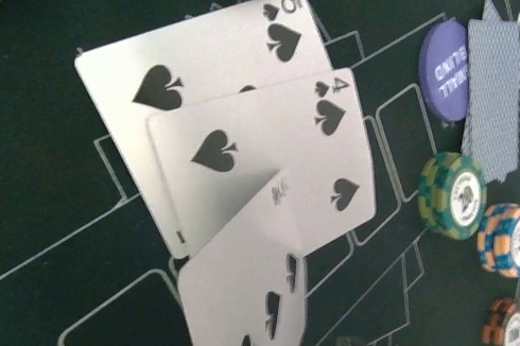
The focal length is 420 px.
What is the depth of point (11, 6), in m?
0.095
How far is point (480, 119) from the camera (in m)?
0.218
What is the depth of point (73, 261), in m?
0.107
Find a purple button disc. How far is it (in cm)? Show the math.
Position in the image: (444, 64)
Edge pixels: (443, 21), (443, 121)
Size in pixels = 121 - 21 = 100 px
Actual size: about 4.6 cm
Distance = focal length * actual size / size in pixels = 420 * 4.6 / 100 = 19.3 cm
